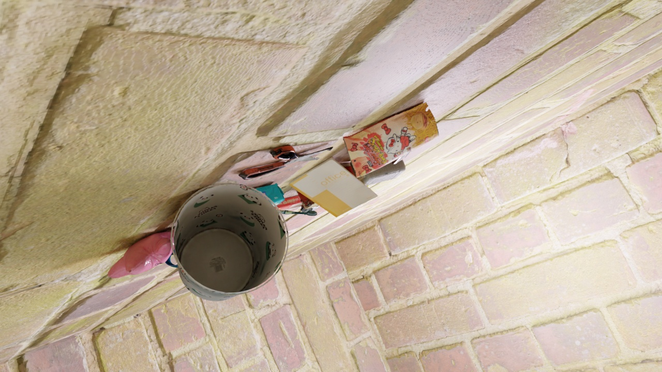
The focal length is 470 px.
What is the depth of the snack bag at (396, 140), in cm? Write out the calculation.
Edge pixels: (350, 158), (435, 120)
Actual size ≈ 21.2 cm
Size in pixels = √((435 - 350)² + (158 - 120)²) = 93 px
Distance from the camera = focal length · actual size / size in pixels = 470 · 21.2 / 93 = 107.1 cm
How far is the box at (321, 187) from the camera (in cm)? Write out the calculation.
Edge pixels: (310, 170), (356, 207)
Actual size ≈ 16.7 cm
Size in pixels = √((356 - 310)² + (207 - 170)²) = 59 px
Distance from the camera = focal length · actual size / size in pixels = 470 · 16.7 / 59 = 133.0 cm
